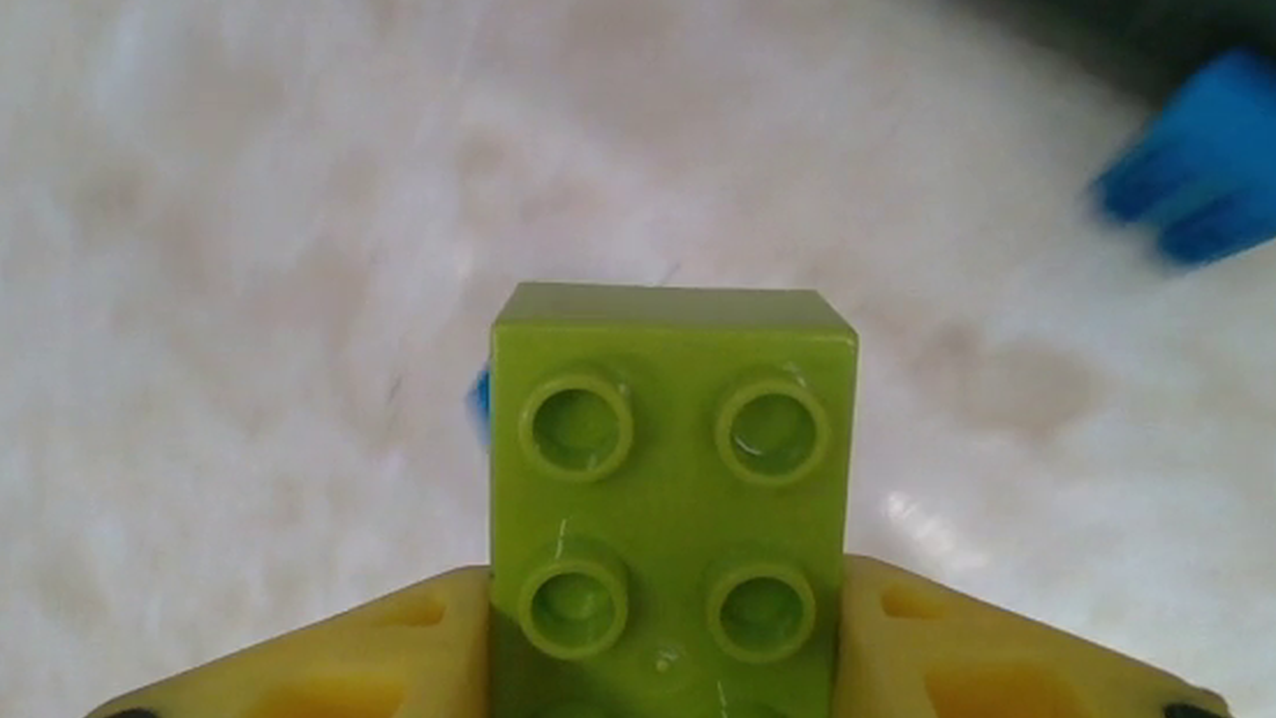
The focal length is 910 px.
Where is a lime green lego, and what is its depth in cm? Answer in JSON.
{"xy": [672, 462], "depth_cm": 8.0}
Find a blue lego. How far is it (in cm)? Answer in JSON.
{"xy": [1242, 160], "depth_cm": 17.2}
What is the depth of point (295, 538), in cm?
24.1
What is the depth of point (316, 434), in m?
0.24
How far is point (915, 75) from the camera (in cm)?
23.3
